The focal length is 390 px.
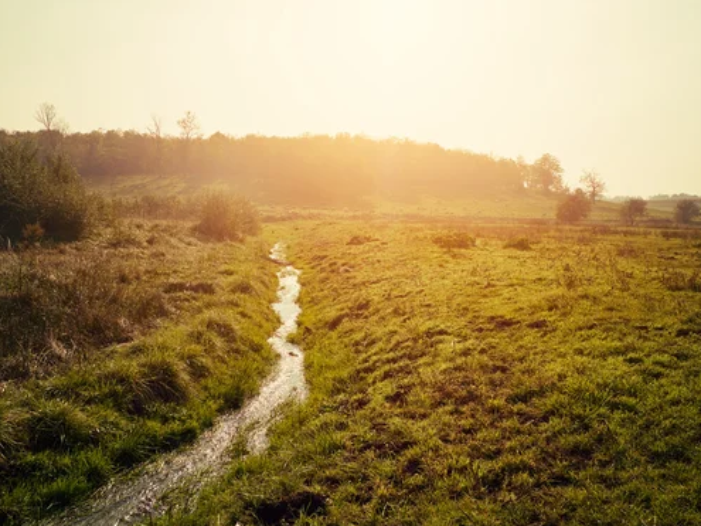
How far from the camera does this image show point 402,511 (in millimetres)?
7525

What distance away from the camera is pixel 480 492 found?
25.0 ft

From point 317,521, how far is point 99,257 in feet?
65.6

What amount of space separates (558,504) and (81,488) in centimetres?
968

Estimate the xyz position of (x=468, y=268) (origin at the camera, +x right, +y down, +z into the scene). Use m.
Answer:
(7.30, 0.36, 24.76)

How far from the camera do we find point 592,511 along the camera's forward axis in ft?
22.2

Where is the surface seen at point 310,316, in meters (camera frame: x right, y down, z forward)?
(-2.19, 2.95, 21.56)

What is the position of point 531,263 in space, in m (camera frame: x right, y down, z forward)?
(11.49, 0.01, 25.32)

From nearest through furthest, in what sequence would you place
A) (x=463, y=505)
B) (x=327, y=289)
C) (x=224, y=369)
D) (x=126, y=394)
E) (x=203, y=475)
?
(x=463, y=505), (x=203, y=475), (x=126, y=394), (x=224, y=369), (x=327, y=289)

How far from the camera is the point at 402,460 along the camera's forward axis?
8.83 metres

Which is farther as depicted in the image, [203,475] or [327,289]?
[327,289]

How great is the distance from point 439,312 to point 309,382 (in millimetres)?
6379

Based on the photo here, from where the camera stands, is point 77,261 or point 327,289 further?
point 327,289

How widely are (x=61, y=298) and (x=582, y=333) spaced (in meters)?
18.6

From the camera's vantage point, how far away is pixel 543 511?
696cm

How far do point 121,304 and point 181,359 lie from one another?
4.67 metres

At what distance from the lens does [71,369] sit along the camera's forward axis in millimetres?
11589

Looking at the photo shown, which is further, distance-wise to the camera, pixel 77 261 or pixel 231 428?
pixel 77 261

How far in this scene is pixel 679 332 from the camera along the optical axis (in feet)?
40.6

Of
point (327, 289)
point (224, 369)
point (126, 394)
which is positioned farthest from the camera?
point (327, 289)

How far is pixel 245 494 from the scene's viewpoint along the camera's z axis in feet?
27.4

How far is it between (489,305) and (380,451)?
9.81 m

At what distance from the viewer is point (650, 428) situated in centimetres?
839
